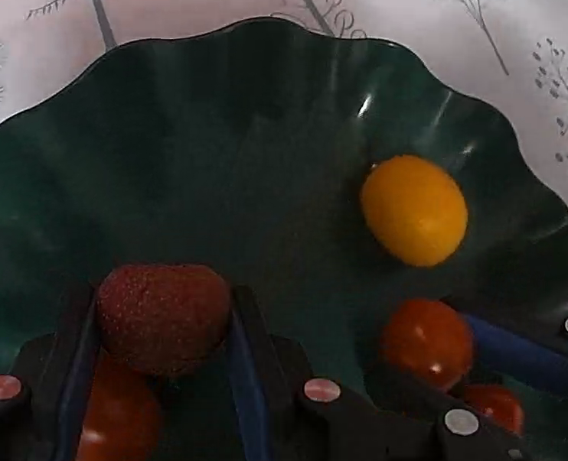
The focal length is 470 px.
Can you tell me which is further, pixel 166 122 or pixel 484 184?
pixel 484 184

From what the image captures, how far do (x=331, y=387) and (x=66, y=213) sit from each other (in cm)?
9.0

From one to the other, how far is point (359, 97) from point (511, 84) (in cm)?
10.3

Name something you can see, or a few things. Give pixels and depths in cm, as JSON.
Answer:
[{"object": "lychee", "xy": [161, 315], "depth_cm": 10.3}]

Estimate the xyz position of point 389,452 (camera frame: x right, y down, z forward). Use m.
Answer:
(0.021, 0.039, 0.077)

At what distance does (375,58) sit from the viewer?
15.3 centimetres

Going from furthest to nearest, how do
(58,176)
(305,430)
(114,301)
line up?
(58,176)
(114,301)
(305,430)

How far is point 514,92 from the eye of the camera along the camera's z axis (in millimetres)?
204

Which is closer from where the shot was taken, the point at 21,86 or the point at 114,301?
the point at 114,301

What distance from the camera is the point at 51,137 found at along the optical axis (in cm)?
12.1

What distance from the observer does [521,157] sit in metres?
0.17

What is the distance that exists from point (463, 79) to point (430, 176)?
8.3 cm

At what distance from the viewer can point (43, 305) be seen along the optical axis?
12.3 centimetres

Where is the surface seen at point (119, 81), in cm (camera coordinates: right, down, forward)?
(-4.8, -4.5, 12.9)

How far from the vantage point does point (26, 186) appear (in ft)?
0.39

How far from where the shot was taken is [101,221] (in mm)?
132

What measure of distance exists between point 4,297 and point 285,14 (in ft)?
0.49

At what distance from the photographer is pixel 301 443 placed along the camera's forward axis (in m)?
0.08
